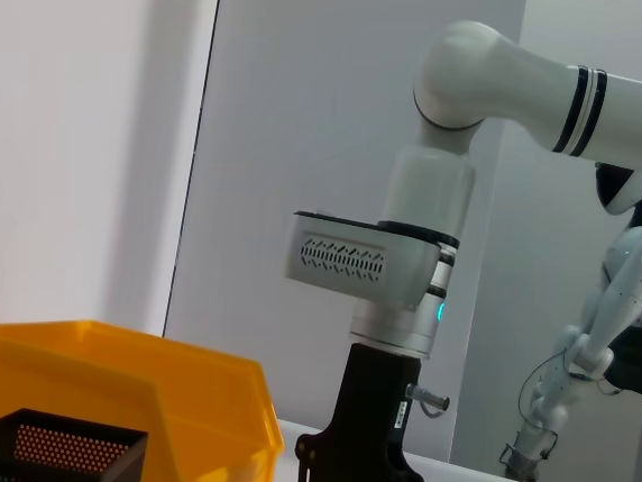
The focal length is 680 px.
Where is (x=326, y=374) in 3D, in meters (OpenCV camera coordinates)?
(0.006, 0.170, 0.866)

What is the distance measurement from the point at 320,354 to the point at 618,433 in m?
1.454

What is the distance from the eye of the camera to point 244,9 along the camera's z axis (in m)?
0.913

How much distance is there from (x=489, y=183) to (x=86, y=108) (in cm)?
46.8

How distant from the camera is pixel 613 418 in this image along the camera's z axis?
198.5 cm

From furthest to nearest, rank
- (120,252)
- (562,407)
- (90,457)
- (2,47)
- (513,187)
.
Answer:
(513,187) > (562,407) > (120,252) > (2,47) > (90,457)

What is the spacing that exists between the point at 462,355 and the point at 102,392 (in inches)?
19.81

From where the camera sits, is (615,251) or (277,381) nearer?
(277,381)

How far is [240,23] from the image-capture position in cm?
91.4

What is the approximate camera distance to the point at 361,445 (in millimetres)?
460

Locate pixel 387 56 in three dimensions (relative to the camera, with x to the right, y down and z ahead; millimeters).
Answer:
(84, -232, 870)

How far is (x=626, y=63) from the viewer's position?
7.164 ft

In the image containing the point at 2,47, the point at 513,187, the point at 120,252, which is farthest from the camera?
the point at 513,187

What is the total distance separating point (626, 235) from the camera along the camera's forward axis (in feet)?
6.019

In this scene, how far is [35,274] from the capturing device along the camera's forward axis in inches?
25.97

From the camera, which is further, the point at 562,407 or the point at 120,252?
the point at 562,407

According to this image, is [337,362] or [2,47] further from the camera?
[337,362]

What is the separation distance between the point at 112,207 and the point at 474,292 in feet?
1.432

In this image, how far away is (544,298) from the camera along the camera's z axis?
2139mm

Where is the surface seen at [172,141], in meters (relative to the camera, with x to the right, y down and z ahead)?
(-0.188, -0.127, 0.866)

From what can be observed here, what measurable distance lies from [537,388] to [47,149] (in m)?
1.558

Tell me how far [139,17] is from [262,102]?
19.6 cm

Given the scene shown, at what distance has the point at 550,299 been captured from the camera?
2.135m
